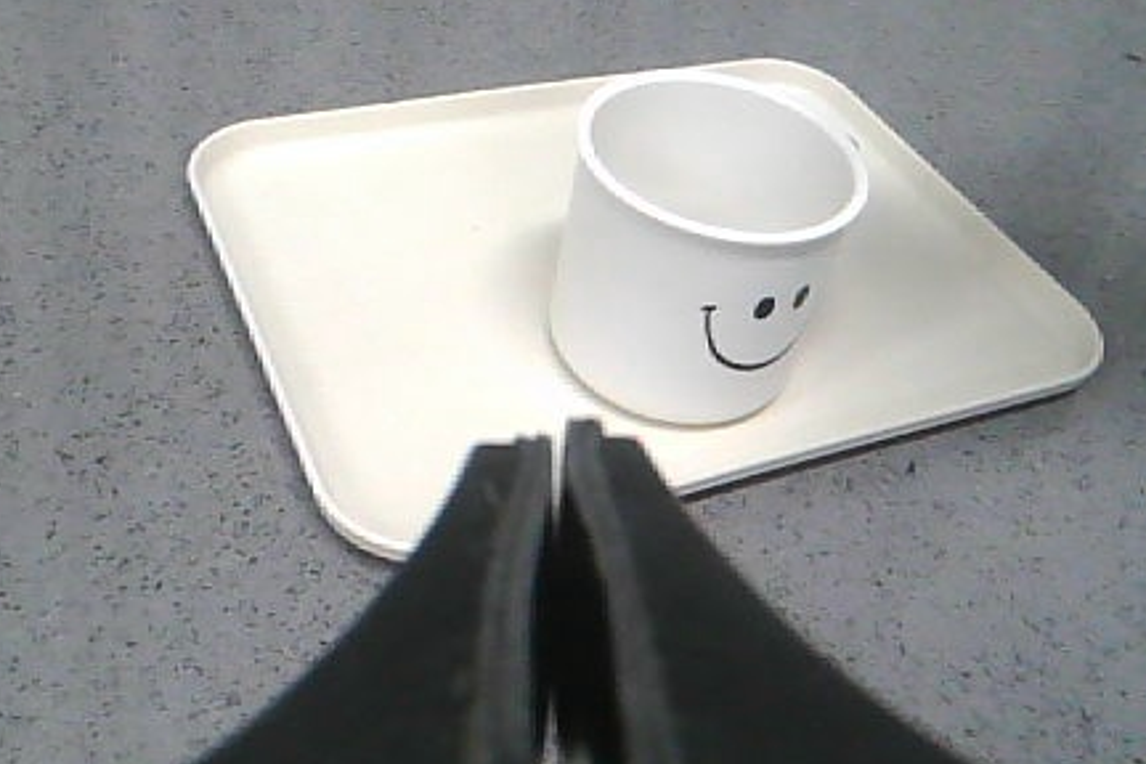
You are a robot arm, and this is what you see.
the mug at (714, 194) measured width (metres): 0.08
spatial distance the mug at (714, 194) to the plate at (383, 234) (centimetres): 12
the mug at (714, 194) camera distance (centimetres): 46
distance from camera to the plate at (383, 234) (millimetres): 486
